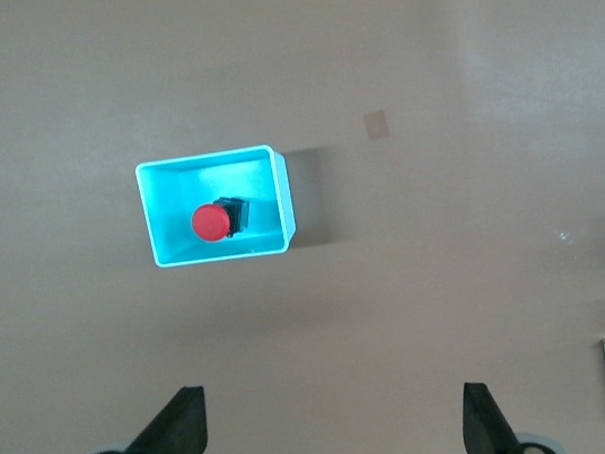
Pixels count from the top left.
[INFO] the red button offset left or right of the gripper (centimetres): left: 14.3
[INFO] approach-axis distance from fingertips to the red button (centimetres): 27.5
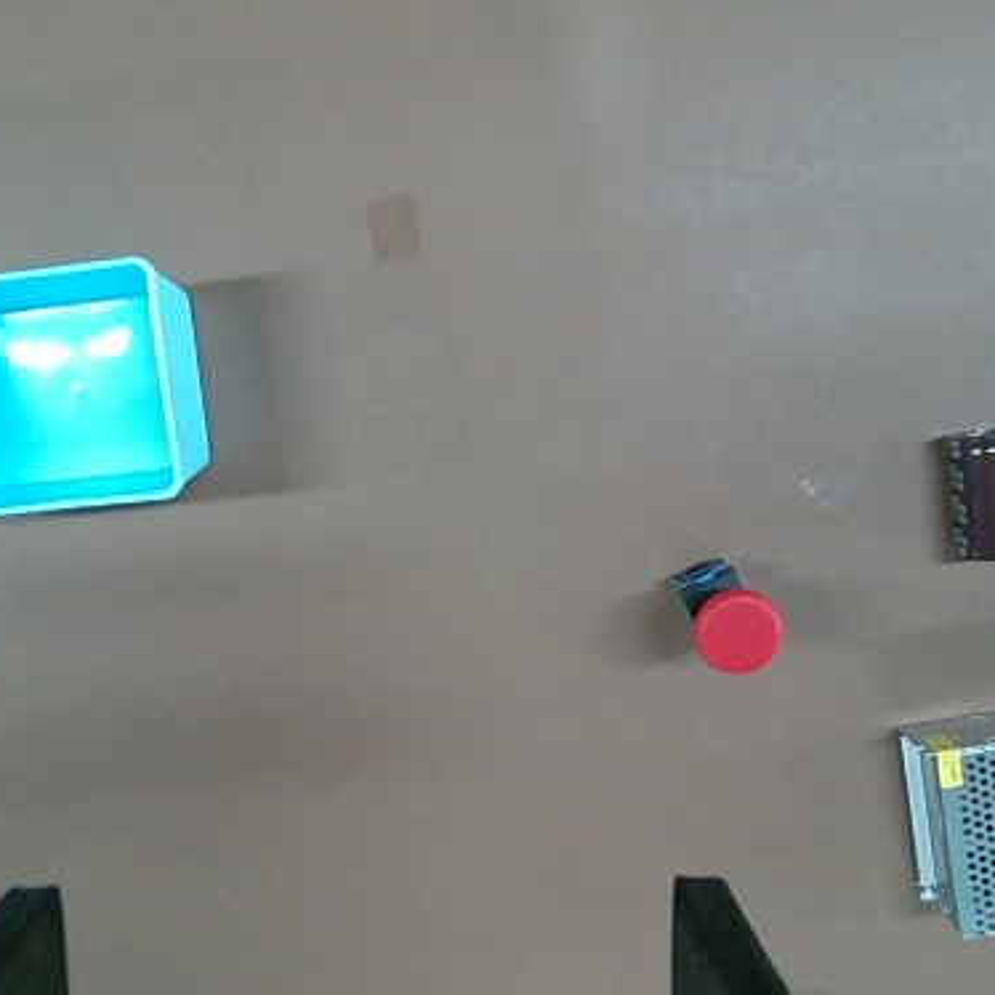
[INFO] the red button offset left or right of the gripper (centimetres): right: 14.3
[INFO] approach-axis distance from fingertips to the red button (centimetres): 29.2
